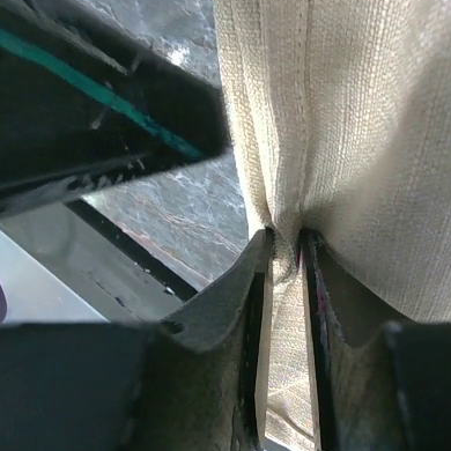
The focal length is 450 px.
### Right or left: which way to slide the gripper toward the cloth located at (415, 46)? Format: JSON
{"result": "right"}

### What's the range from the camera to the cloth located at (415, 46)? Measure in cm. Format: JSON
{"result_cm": 9.7}

